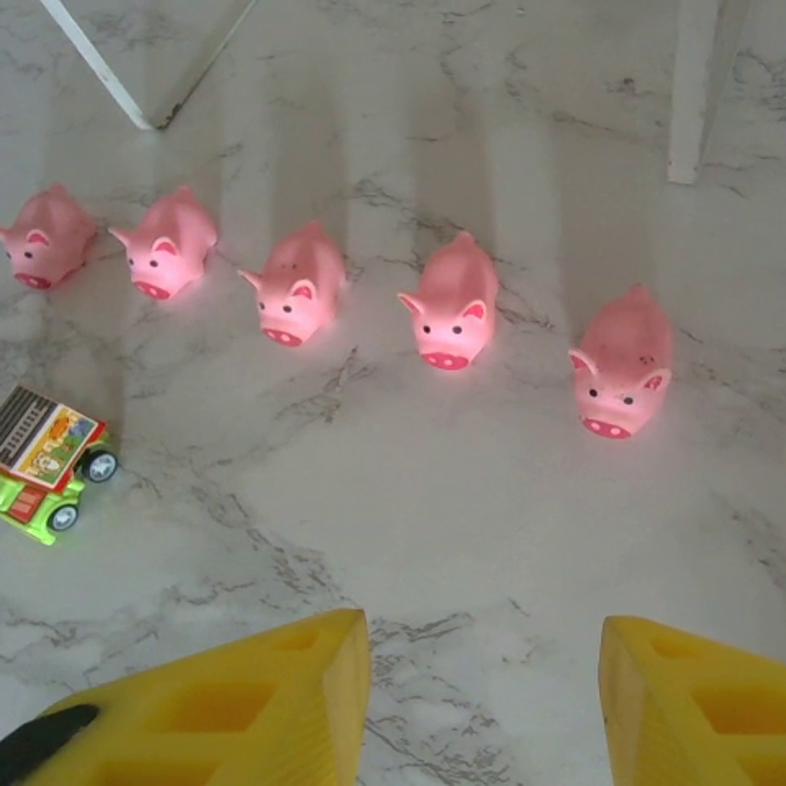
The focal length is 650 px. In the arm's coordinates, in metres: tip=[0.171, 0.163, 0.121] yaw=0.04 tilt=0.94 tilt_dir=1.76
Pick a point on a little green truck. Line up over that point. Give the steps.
Little green truck: pixel (38, 457)
Spot straight below the gripper: (562, 695)
Gap right in the picture: about -0.179 m
Gap up in the picture: about 0.075 m
Picture right, in the arm's axes = (cos(yaw), sin(yaw)) = (cos(0.04), sin(0.04)) = (0.999, 0.040)
Picture up, in the arm's axes = (-sin(yaw), cos(yaw)) = (-0.040, 0.999)
Move = gap right * picture right + gap up * picture up = -0.179 * (0.999, 0.040) + 0.075 * (-0.040, 0.999) = (-0.182, 0.068) m
Goal = tip + move = (0.171, 0.163) + (-0.182, 0.068) = (-0.011, 0.231) m
Length of the move = sqrt((-0.182)^2 + 0.068^2) = 0.194 m
Lined up already (within 0.02 m)? 0.194 >= 0.02, so no
